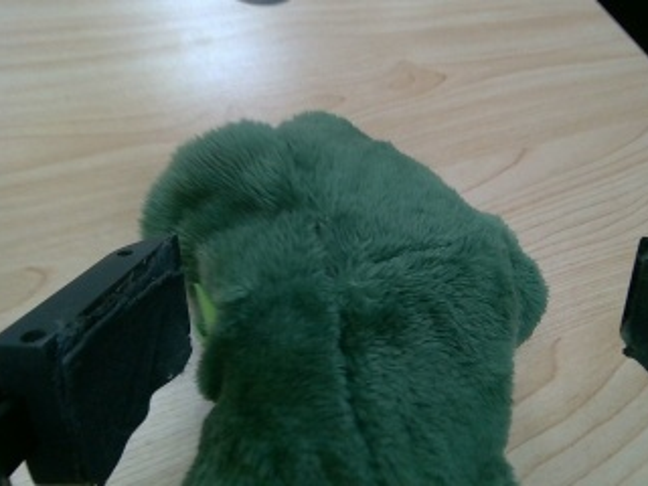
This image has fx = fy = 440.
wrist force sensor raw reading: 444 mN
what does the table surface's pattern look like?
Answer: It has a light wood-grain pattern with curved lines.
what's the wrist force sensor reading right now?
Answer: The wrist force sensor reads 444 mN.
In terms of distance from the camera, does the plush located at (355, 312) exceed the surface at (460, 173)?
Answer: nope
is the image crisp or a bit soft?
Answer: The image is a bit soft, with little fine detail.
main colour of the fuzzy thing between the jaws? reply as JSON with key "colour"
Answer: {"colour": "green"}
